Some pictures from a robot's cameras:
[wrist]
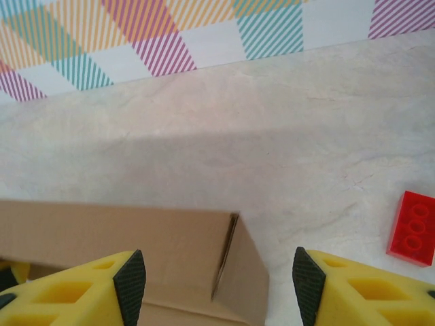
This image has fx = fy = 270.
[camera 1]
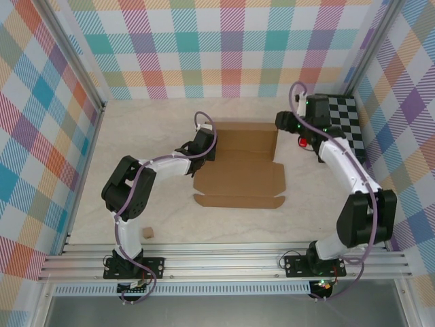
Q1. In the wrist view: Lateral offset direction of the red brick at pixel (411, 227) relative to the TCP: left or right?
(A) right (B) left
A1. (A)

